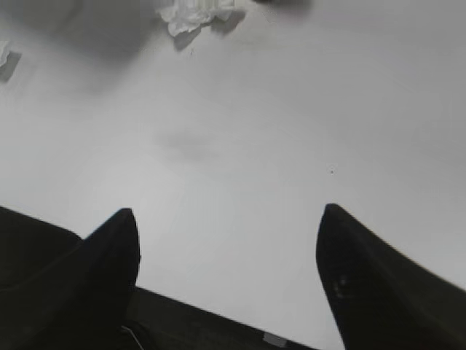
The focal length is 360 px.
am I lined up on the tissue near column 195, row 13 to within 4 cm
[A] Yes
[B] No
B
Report the distance the tissue near column 195, row 13 lies ahead of the fingertips along the gripper's heading.
[A] 22.4 cm
[B] 32.7 cm
[C] 70.2 cm
[D] 47.9 cm
B
